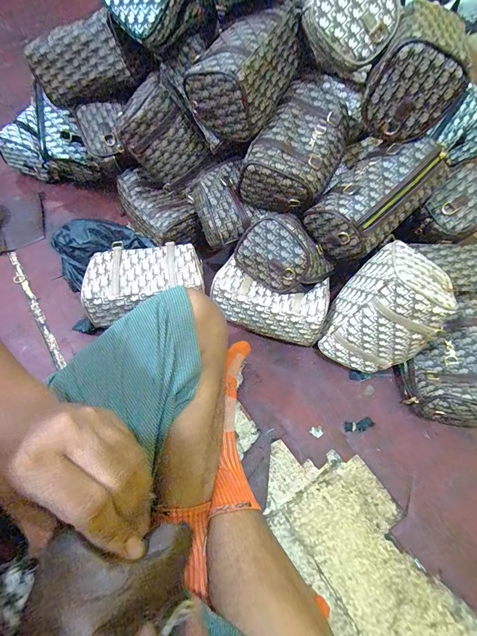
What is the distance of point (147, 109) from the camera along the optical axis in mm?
621

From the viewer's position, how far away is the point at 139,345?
17.62 inches

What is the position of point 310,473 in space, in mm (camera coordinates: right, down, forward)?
(129, 278, 593)

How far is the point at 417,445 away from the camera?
2.059ft

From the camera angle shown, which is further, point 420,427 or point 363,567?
point 420,427

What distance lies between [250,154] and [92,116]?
443 mm

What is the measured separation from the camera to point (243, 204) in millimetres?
640

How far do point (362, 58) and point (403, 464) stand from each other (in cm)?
71.1

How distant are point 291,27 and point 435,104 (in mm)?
290

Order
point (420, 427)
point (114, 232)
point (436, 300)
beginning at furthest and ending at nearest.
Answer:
point (114, 232), point (420, 427), point (436, 300)

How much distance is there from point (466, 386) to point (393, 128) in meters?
0.45

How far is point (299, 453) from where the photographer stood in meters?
0.60

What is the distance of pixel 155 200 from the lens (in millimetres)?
735

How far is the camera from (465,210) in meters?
0.61

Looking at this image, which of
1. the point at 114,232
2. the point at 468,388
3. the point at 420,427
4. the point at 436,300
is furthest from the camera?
the point at 114,232

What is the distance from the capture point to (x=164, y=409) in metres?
0.44

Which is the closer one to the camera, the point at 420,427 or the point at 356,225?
the point at 356,225

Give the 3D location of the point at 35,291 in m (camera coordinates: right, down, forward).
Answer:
(-0.480, -0.062, 0.758)

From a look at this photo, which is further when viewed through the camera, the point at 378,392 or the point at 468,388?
the point at 378,392

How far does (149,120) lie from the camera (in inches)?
24.98

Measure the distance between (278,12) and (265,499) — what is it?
82.6 cm

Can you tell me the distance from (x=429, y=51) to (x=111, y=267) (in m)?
0.61

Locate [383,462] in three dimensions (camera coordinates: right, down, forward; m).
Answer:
(0.261, 0.259, 0.599)
